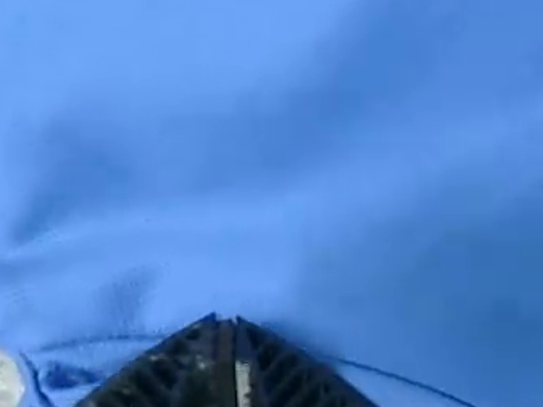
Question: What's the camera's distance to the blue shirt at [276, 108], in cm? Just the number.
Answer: 13.9

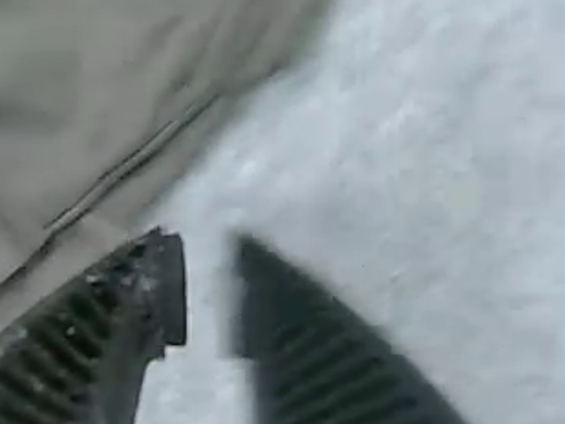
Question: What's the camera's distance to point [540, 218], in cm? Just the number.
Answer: 31.9

